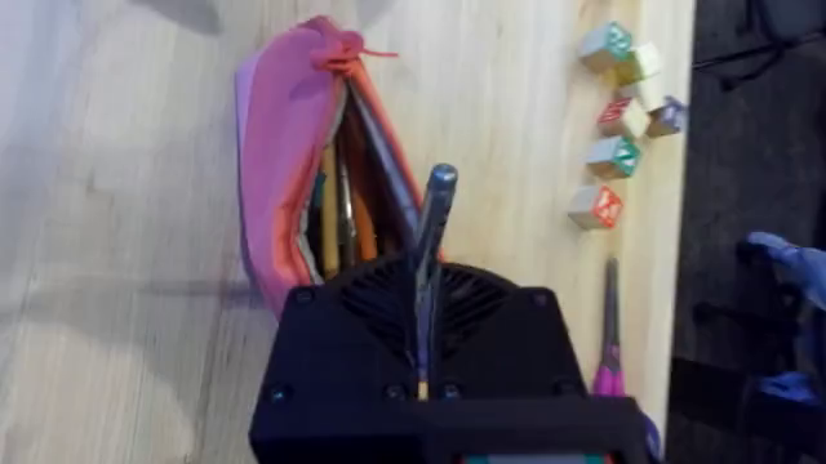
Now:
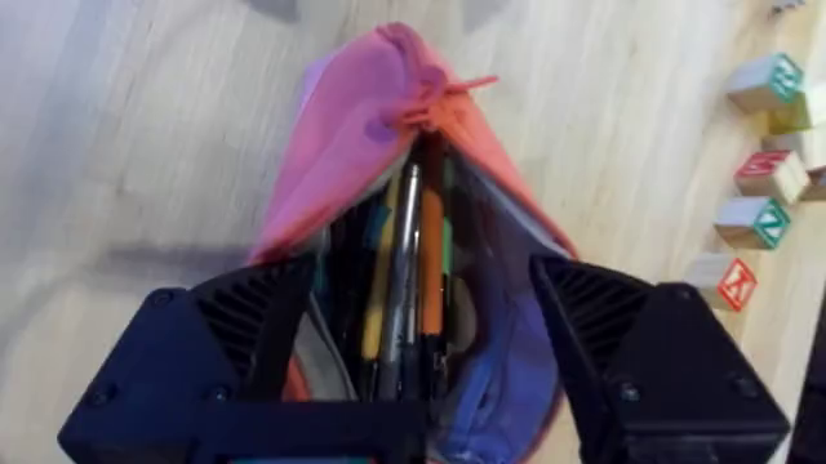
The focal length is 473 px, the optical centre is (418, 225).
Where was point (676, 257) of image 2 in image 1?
[560, 192]
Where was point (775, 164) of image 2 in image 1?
[622, 109]
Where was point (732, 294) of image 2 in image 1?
[604, 215]
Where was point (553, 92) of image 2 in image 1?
[441, 70]
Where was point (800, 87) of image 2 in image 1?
[631, 46]
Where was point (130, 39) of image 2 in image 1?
[80, 61]
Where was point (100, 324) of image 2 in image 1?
[90, 304]
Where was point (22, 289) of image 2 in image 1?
[17, 283]
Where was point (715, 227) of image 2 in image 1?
[587, 165]
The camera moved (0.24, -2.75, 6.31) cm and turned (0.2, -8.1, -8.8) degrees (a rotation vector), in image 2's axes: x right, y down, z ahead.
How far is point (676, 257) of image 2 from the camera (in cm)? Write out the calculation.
In image 1: (560, 192)
Lens distortion: small
Without the rotation = (560, 192) rotated by (-0.2, 8.1, 8.8) degrees = (640, 221)
Shift in x = 640 - 676 = -36 px
Pixels from centre = 640 - 418 = 222 px
Depth = (focal length · move right - pixels from centre · move ahead) / shift = (473 · 0.24 - 222 · 6.31) / (-36) = (113.52 - 1400.82) / (-36) = -1287.3 / (-36) = 35.8 cm
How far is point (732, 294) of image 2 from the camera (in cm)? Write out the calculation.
In image 1: (604, 215)
Lens distortion: small
Without the rotation = (604, 215) rotated by (-0.2, 8.1, 8.8) degrees = (685, 252)
Shift in x = 685 - 732 = -47 px
Pixels from centre = 685 - 418 = 267 px
Depth = (focal length · move right - pixels from centre · move ahead) / shift = (473 · 0.24 - 267 · 6.31) / (-47) = (113.52 - 1684.77) / (-47) = -1571.25 / (-47) = 33.4 cm
